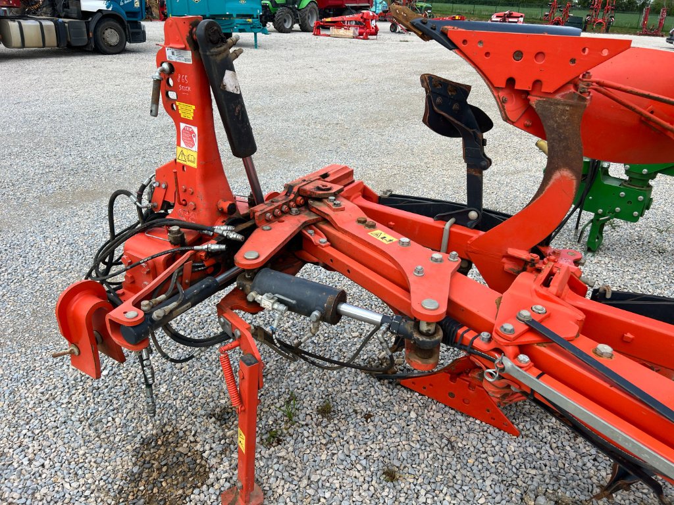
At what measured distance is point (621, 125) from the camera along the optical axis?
2221 mm

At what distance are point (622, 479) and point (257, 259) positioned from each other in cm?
184

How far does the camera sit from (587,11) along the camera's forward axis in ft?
114

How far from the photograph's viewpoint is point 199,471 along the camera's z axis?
230 cm

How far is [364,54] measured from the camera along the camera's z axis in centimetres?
1384

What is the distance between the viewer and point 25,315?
330 centimetres

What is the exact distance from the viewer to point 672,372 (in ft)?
6.16

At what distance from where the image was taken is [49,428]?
2480mm

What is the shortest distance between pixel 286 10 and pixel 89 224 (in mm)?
16025

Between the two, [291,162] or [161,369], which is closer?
[161,369]

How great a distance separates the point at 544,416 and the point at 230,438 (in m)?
1.68

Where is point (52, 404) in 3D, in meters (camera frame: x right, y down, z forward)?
(-1.54, 0.82, 2.62)

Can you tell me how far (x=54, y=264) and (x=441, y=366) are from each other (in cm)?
311

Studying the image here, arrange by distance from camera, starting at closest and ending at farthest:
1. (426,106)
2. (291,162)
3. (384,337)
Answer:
(384,337), (426,106), (291,162)

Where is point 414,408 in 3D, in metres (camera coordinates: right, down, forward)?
(0.43, 0.86, 2.65)

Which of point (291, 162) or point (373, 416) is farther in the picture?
point (291, 162)

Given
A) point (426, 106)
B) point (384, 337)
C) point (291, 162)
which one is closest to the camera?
point (384, 337)

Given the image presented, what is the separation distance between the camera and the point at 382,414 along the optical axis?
8.60 feet

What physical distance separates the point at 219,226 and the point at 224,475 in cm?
117

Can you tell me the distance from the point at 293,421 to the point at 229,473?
1.40 feet

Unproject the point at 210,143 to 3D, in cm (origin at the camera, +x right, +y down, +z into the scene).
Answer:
(-61, -53, 234)

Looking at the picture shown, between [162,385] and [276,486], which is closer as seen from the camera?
[276,486]

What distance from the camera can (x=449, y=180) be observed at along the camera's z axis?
5.74 metres
